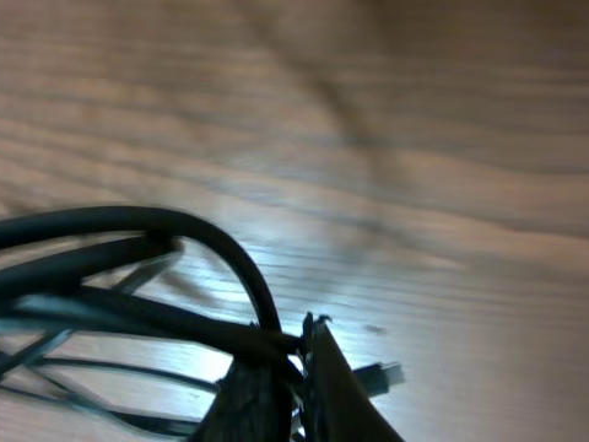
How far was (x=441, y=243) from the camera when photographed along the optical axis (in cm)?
18.4

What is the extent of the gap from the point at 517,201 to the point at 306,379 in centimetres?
14.6

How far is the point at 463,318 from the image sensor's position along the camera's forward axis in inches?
7.55

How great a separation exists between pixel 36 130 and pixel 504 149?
221 millimetres

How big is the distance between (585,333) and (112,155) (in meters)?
0.238

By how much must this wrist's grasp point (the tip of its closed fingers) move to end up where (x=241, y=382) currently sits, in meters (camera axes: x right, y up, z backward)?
(-0.005, 0.005, 0.022)

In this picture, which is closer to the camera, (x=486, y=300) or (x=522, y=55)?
(x=522, y=55)

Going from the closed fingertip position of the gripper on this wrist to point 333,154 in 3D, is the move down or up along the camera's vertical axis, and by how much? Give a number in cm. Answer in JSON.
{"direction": "up", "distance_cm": 6.4}

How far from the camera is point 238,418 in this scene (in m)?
0.061

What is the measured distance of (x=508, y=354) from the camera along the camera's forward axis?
19.3 cm

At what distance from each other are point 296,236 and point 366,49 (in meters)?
0.088

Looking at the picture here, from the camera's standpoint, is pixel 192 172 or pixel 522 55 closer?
pixel 522 55

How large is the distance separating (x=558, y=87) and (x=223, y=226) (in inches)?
6.08

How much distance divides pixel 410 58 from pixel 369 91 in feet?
0.067

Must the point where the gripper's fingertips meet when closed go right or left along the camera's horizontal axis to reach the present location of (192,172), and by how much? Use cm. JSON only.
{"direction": "left", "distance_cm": 4.5}

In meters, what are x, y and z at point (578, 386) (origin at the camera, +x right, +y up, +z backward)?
(0.133, -0.078, -0.193)

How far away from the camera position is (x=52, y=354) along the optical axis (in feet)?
0.746

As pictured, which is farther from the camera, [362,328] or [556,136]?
[362,328]

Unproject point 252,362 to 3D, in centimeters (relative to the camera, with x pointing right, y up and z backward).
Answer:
(-0.9, -2.8, -8.0)

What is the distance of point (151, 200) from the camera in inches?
7.76

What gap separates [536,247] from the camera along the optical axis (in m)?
0.180

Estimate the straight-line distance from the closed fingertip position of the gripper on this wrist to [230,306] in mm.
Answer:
113

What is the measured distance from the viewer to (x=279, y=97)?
177 millimetres

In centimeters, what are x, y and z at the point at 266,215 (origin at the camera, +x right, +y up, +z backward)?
(-1.3, 0.3, -19.1)

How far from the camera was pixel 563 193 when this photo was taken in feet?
0.568
